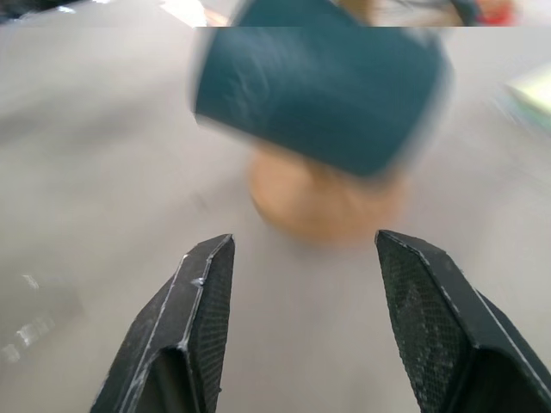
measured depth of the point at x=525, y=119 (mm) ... 305
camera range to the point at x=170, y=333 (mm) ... 60
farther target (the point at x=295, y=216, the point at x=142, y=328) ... point at x=295, y=216
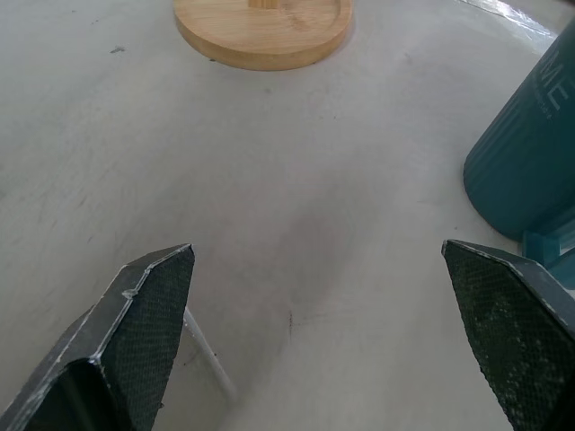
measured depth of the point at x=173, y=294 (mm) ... 85
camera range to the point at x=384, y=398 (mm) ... 129
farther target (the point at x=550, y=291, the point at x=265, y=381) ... point at x=265, y=381
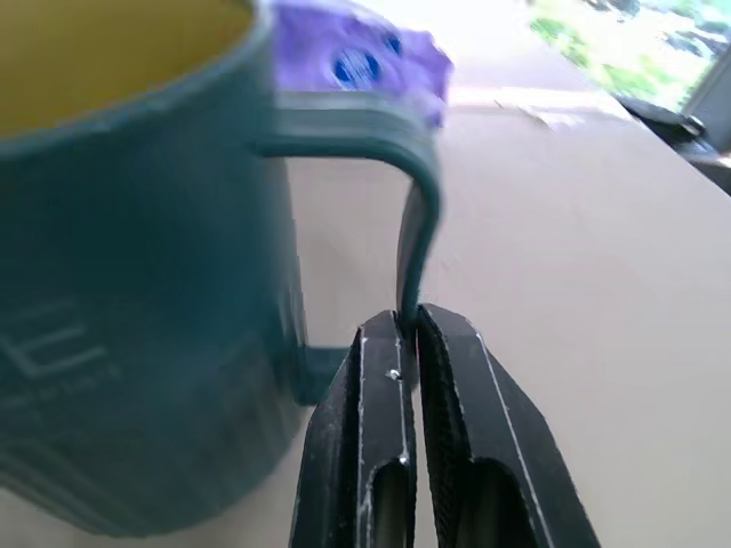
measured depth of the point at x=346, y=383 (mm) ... 70
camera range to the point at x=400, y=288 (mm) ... 86
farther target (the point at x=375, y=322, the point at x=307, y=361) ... point at x=307, y=361
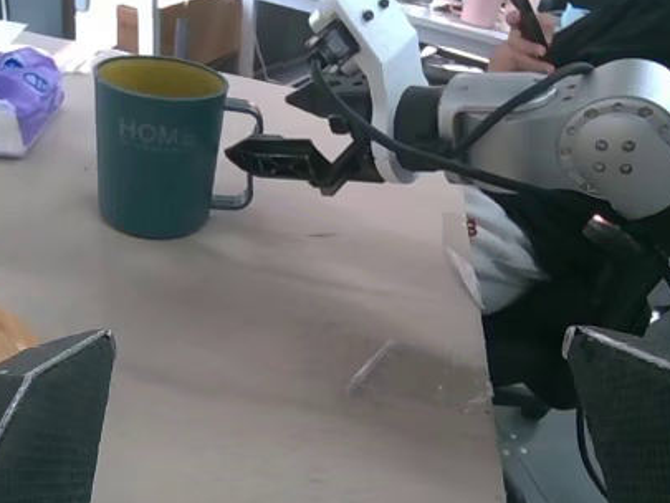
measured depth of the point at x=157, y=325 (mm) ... 344
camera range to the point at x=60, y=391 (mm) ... 76
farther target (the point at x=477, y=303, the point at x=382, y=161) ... point at x=477, y=303
